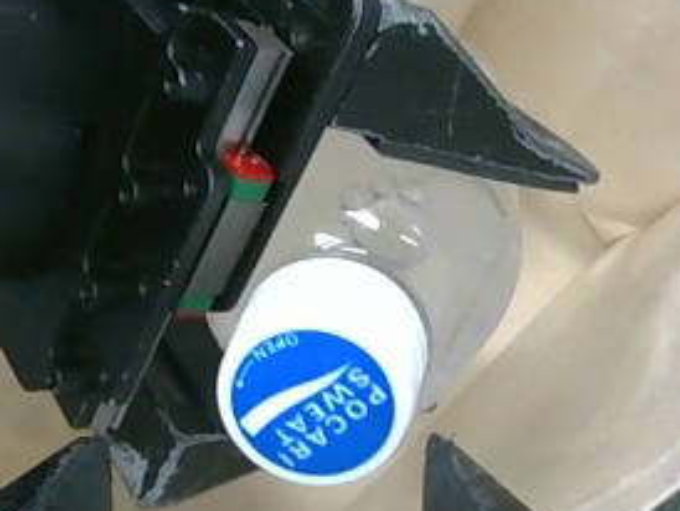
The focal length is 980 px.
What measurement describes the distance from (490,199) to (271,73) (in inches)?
2.13

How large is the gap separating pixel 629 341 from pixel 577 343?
6.0 centimetres

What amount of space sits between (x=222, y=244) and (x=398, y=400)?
3.9 cm

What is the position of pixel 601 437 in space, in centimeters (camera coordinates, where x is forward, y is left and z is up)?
(29.9, -8.0, -5.6)

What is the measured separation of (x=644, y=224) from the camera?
46.0cm

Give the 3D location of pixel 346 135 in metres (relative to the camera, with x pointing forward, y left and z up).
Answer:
(0.164, -0.001, 0.020)

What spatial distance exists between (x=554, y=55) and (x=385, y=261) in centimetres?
27.9

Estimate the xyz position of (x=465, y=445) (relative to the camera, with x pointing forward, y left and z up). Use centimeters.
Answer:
(41.2, -5.3, -8.1)

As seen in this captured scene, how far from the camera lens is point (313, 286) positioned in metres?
0.143

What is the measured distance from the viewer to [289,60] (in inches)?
5.93

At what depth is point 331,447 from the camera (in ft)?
0.471

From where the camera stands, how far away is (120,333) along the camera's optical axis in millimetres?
163

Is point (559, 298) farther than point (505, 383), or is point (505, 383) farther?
point (559, 298)

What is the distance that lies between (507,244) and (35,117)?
8.9 cm

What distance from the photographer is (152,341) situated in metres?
0.162

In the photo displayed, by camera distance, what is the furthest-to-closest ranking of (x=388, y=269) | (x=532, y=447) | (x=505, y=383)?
1. (x=505, y=383)
2. (x=532, y=447)
3. (x=388, y=269)

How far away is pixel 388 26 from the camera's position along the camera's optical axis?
14.7 centimetres

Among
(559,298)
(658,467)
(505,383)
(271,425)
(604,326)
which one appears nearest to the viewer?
(271,425)

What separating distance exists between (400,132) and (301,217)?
2.1cm

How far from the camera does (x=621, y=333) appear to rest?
357mm

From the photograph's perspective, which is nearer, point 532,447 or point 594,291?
point 532,447

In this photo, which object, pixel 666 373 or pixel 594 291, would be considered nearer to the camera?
pixel 666 373

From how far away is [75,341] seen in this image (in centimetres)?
17.0
